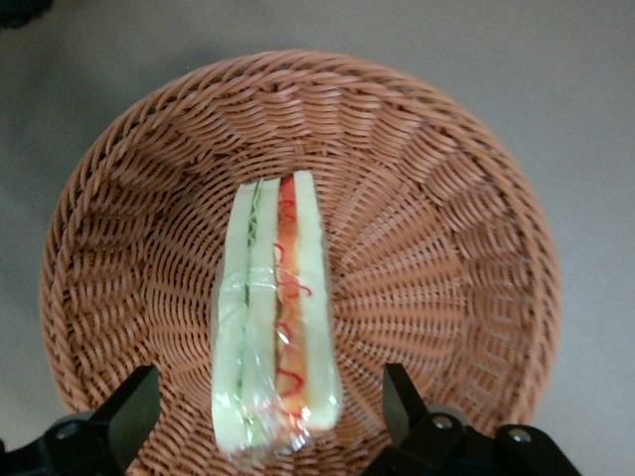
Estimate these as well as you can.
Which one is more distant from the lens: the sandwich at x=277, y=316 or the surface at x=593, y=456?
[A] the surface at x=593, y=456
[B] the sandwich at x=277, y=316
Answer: [A] the surface at x=593, y=456
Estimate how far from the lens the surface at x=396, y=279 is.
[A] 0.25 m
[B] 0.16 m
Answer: [A] 0.25 m
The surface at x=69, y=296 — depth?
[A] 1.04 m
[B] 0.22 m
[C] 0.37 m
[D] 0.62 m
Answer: [B] 0.22 m
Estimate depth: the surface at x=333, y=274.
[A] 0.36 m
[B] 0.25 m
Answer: [B] 0.25 m
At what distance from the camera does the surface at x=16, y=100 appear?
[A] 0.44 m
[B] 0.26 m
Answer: [B] 0.26 m
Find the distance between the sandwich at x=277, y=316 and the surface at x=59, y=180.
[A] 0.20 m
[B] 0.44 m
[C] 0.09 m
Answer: [A] 0.20 m
